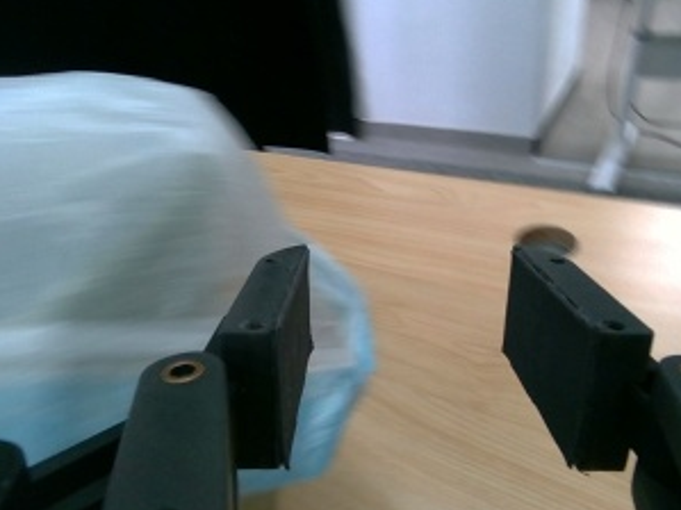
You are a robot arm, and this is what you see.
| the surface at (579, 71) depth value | 231 centimeters. |
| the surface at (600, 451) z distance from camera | 7 centimeters. |
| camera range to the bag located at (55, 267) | 13 centimeters. |
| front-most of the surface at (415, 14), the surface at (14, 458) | The surface at (14, 458). |
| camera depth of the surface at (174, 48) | 146 centimeters. |
